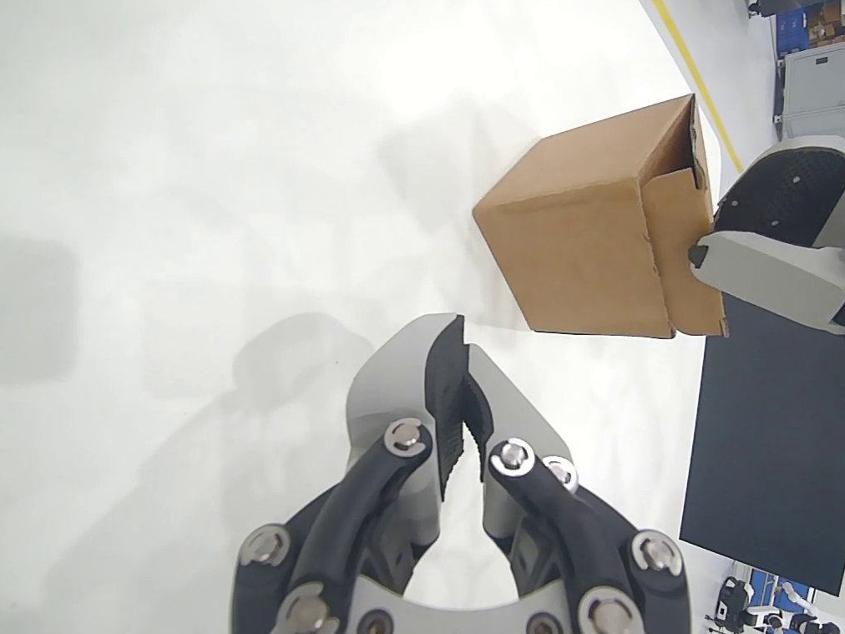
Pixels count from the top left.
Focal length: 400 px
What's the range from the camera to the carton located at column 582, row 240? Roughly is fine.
Approx. 168 mm
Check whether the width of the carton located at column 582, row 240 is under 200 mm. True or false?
True
